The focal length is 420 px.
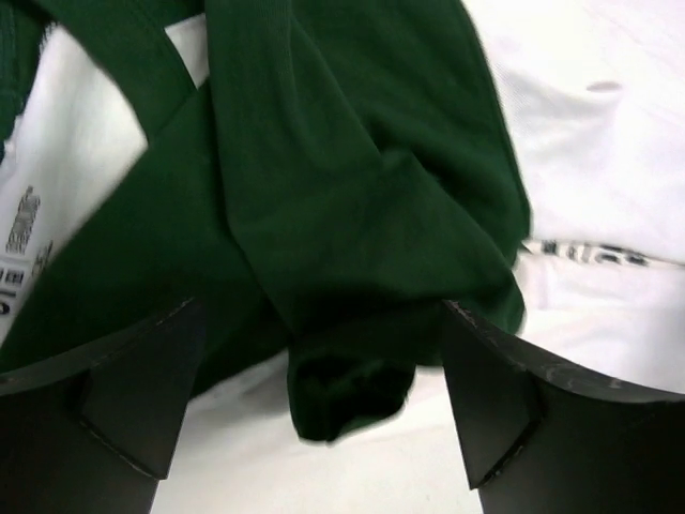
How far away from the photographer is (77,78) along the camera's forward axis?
14.9 centimetres

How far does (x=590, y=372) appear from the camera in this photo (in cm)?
8.5

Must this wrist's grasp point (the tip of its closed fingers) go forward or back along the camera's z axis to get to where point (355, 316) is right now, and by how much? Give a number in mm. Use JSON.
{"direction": "forward", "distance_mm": 37}

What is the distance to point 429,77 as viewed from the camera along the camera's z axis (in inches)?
6.83

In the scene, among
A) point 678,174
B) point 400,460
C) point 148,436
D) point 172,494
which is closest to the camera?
point 148,436

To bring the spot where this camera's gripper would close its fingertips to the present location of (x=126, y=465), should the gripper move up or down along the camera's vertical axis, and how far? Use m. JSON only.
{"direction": "down", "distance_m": 0.030}

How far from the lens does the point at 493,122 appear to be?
186 millimetres

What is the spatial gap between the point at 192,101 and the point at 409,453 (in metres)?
0.26

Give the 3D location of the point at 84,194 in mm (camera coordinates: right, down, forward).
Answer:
(-96, -26, 160)

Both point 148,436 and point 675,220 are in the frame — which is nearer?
point 148,436

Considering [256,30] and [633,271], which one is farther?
[633,271]

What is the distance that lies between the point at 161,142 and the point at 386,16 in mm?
100

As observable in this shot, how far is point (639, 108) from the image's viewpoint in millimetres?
283

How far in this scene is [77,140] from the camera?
15.4 cm

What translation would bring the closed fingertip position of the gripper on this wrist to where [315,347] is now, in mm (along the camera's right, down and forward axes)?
(-3, 19, 25)

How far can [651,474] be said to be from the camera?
0.05m

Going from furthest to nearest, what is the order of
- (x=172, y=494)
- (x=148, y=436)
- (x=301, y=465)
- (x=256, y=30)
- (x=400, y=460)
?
(x=400, y=460), (x=301, y=465), (x=172, y=494), (x=256, y=30), (x=148, y=436)

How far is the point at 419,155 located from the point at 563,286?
0.627 ft

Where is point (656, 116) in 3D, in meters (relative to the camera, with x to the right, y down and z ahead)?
(0.228, -0.102, 0.294)

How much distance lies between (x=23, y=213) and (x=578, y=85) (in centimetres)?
29.5

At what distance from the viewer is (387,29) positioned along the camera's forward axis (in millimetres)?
164

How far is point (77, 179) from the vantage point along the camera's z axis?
6.21 inches

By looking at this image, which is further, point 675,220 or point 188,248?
point 675,220

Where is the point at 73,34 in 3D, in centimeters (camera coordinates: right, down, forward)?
(-8.9, -7.7, 14.1)

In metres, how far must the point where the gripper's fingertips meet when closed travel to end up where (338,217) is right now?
0.04

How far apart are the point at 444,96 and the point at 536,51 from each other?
0.314ft

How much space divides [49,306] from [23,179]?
4.8cm
